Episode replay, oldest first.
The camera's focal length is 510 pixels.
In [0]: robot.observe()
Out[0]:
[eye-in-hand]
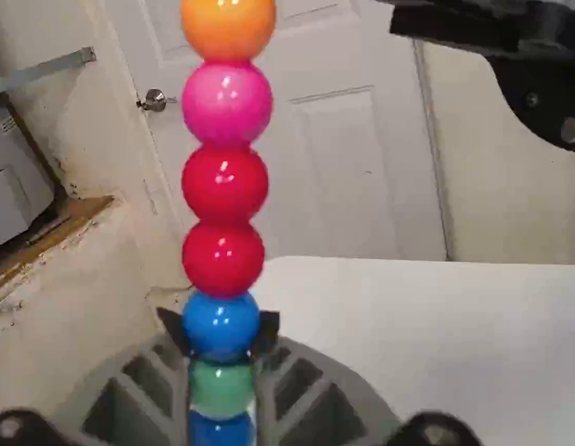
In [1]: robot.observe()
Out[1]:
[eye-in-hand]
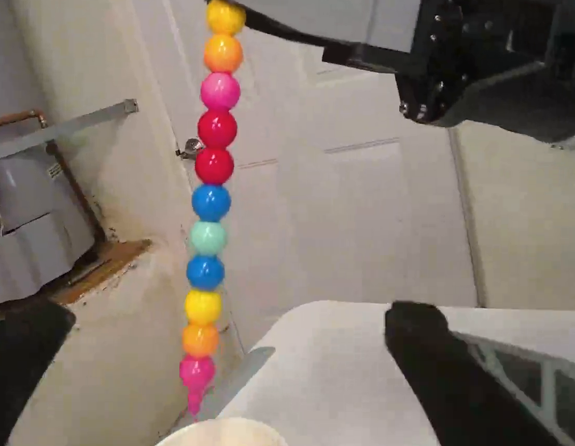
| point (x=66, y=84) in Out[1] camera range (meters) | 1.58 |
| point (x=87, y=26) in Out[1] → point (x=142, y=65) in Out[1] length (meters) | 0.22 |
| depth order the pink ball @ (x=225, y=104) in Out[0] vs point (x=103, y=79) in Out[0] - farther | point (x=103, y=79) in Out[0] |
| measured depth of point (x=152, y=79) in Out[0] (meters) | 1.41 |
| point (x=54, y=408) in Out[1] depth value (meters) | 1.26 |
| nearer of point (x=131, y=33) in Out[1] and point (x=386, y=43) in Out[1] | point (x=386, y=43) in Out[1] |
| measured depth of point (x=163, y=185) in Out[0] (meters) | 1.57 |
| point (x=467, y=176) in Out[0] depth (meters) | 1.25 |
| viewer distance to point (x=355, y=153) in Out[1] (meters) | 1.36 |
